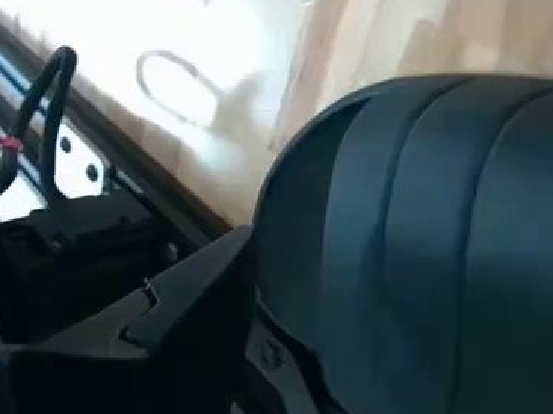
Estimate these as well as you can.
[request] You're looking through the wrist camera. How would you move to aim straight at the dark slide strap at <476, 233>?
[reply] Right 1.7 cm / up 1.3 cm
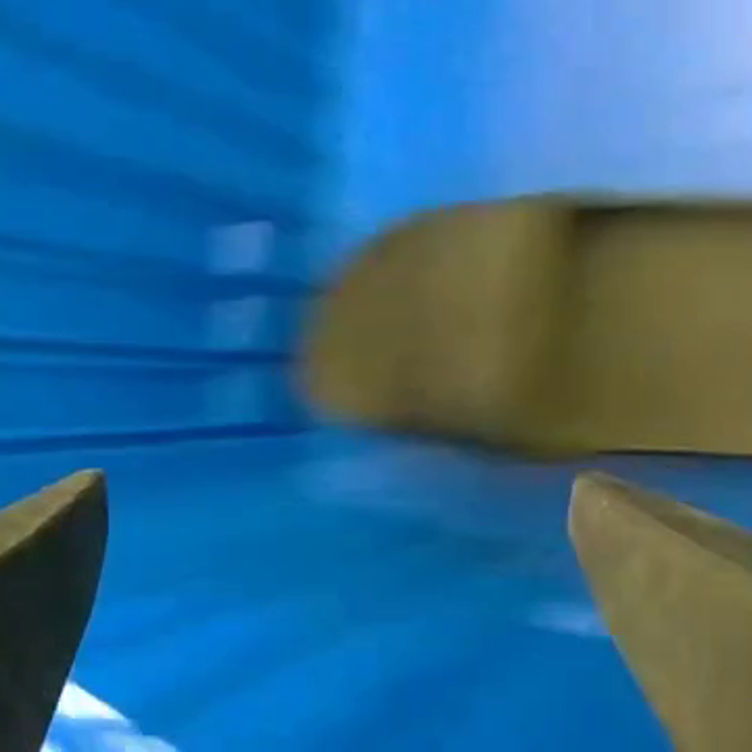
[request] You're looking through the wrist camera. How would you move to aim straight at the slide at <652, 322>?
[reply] Right 10.7 cm / up 0.0 cm
